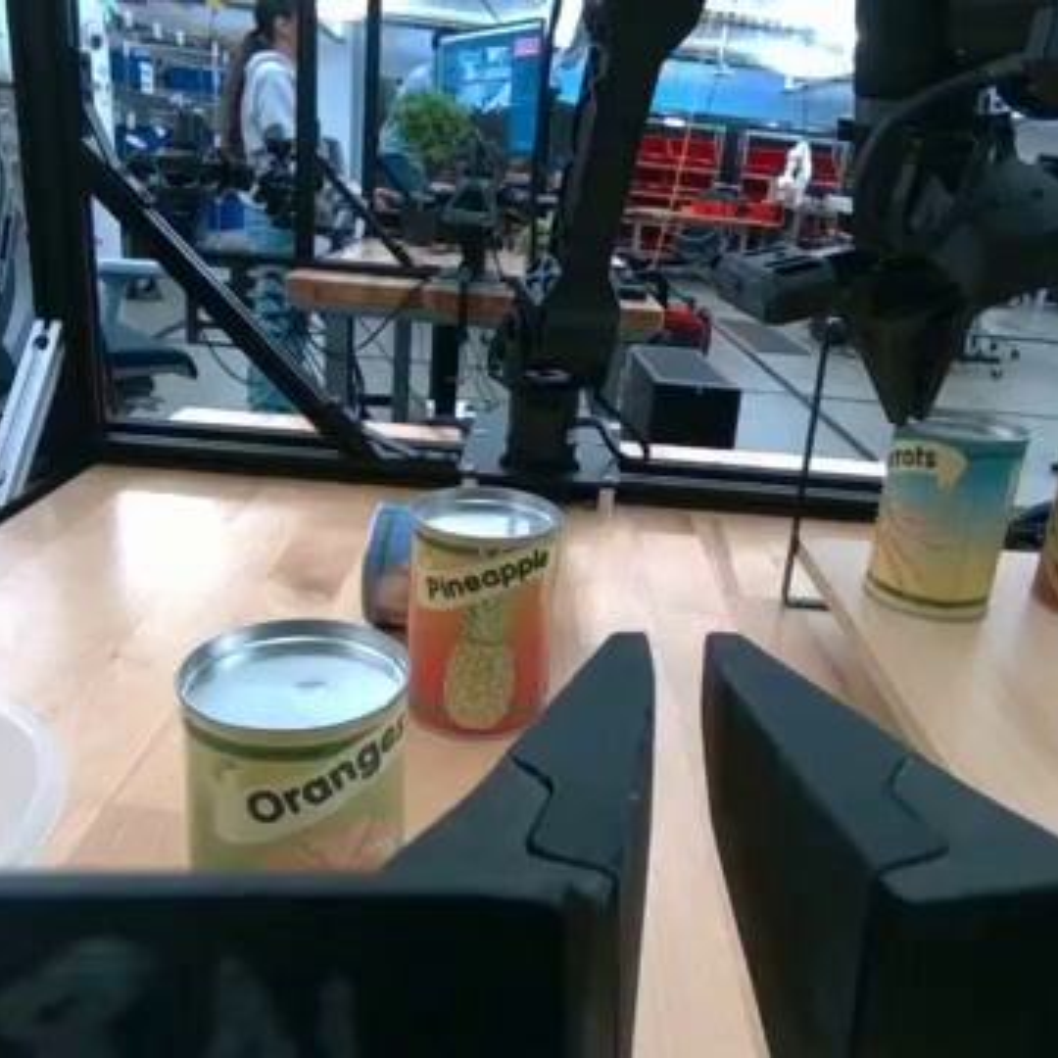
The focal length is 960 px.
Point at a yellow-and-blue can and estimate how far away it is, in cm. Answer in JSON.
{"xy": [944, 527], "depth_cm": 47.8}
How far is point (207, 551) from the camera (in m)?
0.605
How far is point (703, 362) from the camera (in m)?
2.656
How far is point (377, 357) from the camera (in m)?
2.283
